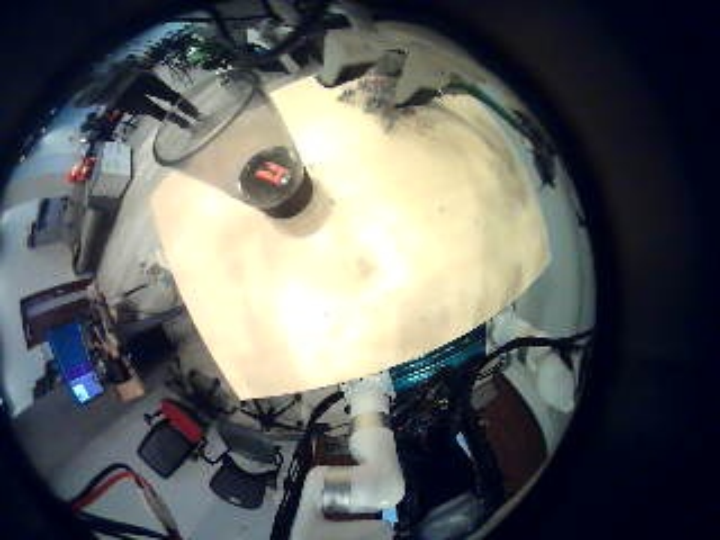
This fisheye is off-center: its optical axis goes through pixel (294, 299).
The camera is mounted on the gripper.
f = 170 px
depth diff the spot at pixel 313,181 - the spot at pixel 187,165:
191 millimeters
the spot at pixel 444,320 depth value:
288 millimeters
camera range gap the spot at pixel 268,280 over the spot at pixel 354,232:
66 millimeters
